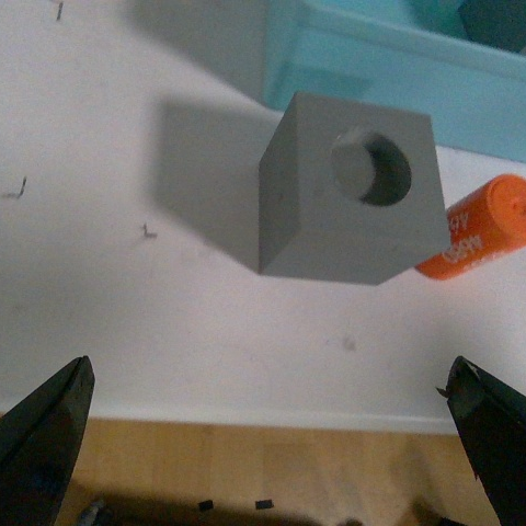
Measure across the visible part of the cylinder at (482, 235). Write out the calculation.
Actual span ≈ 4.2 cm
Endpoints: (466, 198), (492, 258)
Apparent span = √((492 - 466)² + (258 - 198)²) = 65 px
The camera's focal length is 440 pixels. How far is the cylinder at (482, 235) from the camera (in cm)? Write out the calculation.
Depth = focal length · actual span / apparent span = 440 · 4.2 / 65 = 28.4 cm
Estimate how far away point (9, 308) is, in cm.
26.0
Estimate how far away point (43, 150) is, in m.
0.299
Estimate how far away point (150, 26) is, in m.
0.353
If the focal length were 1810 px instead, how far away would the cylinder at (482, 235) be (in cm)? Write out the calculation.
Depth = focal length · actual span / apparent span = 1810 · 4.2 / 65 = 117.0 cm
